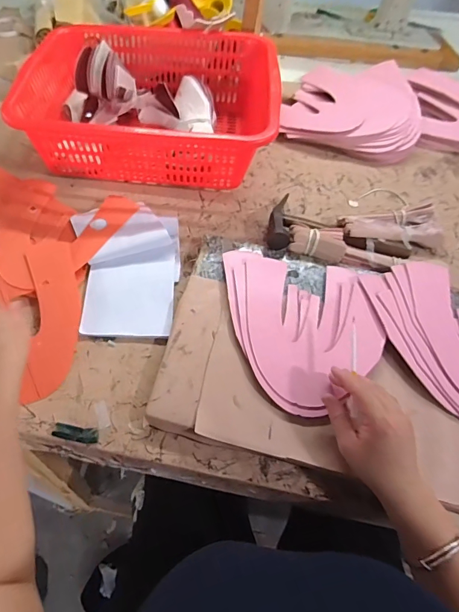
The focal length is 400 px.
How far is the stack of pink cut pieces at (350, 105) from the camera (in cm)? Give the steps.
Endpoints: (279, 115), (421, 115)
Actual span ≈ 28.8 cm
Apparent span = 421 - 279 = 142 px
Depth = focal length · actual span / apparent span = 400 · 28.8 / 142 = 81.1 cm
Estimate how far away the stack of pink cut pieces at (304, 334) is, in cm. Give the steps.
Endpoints: (285, 262), (285, 411)
Actual span ≈ 19.5 cm
Apparent span = 411 - 262 = 149 px
Depth = focal length · actual span / apparent span = 400 · 19.5 / 149 = 52.3 cm
